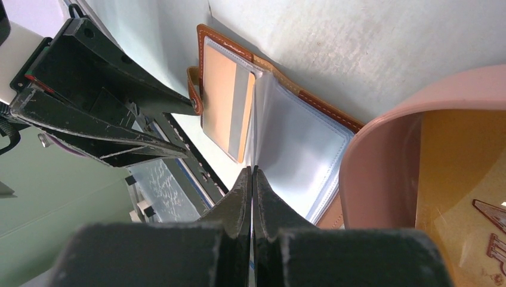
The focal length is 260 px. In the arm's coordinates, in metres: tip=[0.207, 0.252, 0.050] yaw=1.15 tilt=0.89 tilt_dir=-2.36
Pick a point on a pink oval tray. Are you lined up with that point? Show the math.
Pink oval tray: pixel (382, 155)
Going straight down, the gripper lands at: (293, 149)
Gap right in the image ~ 0.059 m
Gap up in the image ~ 0.040 m (measured in the arm's xy plane; from this camera angle, the point appears below the landing spot)
Image right, in the arm's axes = (cos(yaw), sin(yaw)) = (cos(1.15), sin(1.15)) = (0.408, 0.913)
Image up, in the arm's axes = (-sin(yaw), cos(yaw)) = (-0.913, 0.408)
Move = gap right * image right + gap up * image up = 0.059 * (0.408, 0.913) + 0.040 * (-0.913, 0.408) = (-0.012, 0.070) m
New position = tip + move = (0.207, 0.252) + (-0.012, 0.070) = (0.195, 0.322) m
Length of the move = sqrt((-0.012)**2 + 0.070**2) = 0.071 m
Lined up (within 0.02 m)? 0.071 >= 0.02, so no
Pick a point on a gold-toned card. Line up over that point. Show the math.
Gold-toned card: pixel (459, 161)
Going straight down, the gripper lands at: (293, 149)
Gap right in the image ~ 0.081 m
Gap up in the image ~ 0.047 m (measured in the arm's xy plane; from this camera angle, the point appears below the landing spot)
Image right, in the arm's axes = (cos(yaw), sin(yaw)) = (cos(1.15), sin(1.15)) = (0.408, 0.913)
Image up, in the arm's axes = (-sin(yaw), cos(yaw)) = (-0.913, 0.408)
Move = gap right * image right + gap up * image up = 0.081 * (0.408, 0.913) + 0.047 * (-0.913, 0.408) = (-0.010, 0.093) m
New position = tip + move = (0.207, 0.252) + (-0.010, 0.093) = (0.197, 0.345) m
Length of the move = sqrt((-0.010)**2 + 0.093**2) = 0.094 m
Lined up to begin with (within 0.02 m)? 0.094 >= 0.02, so no
